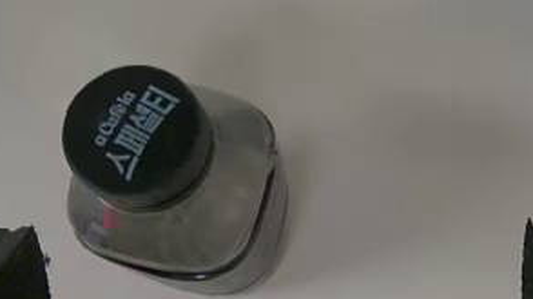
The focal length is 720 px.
<question>How wide must the gripper open to fit around the black cap @ (136, 135)?
A. 4.1 cm B. 1.6 cm C. 2.6 cm D. 6.5 cm</question>
<answer>A.</answer>
